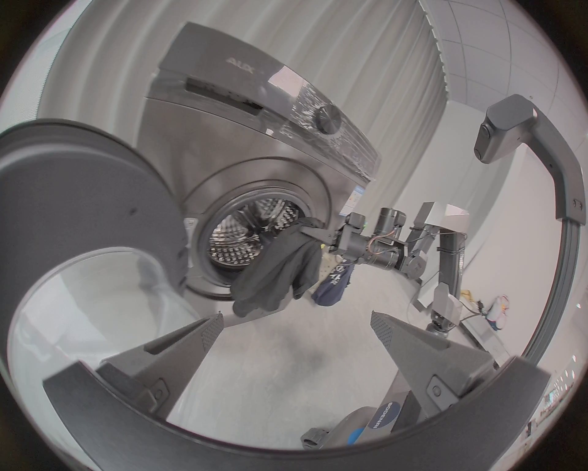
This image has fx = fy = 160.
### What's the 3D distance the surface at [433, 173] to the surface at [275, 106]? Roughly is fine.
2640 mm.

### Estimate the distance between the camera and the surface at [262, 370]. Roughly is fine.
510 mm.

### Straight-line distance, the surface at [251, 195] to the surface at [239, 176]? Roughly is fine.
47 mm.

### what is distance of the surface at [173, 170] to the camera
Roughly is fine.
195 mm.

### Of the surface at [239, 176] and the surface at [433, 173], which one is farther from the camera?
The surface at [433, 173].

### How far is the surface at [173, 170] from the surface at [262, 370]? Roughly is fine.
717 mm.

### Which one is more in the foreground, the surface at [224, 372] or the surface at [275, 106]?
The surface at [275, 106].

